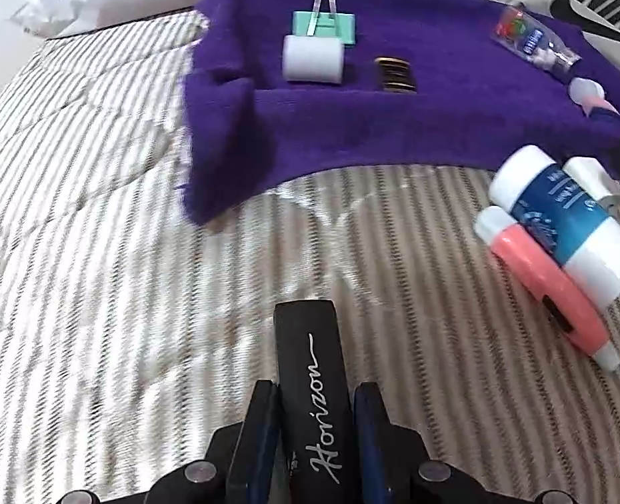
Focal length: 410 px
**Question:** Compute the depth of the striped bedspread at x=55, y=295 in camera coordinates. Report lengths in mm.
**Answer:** 140 millimetres

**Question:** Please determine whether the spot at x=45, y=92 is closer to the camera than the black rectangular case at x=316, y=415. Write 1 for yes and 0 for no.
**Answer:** 0

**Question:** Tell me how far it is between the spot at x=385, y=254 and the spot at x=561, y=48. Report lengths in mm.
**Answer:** 268 millimetres

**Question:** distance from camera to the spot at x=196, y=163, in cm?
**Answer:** 13.8 centimetres

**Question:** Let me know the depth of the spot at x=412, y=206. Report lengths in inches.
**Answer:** 7.0 inches

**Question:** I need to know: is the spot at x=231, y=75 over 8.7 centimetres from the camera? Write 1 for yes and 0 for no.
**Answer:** 1

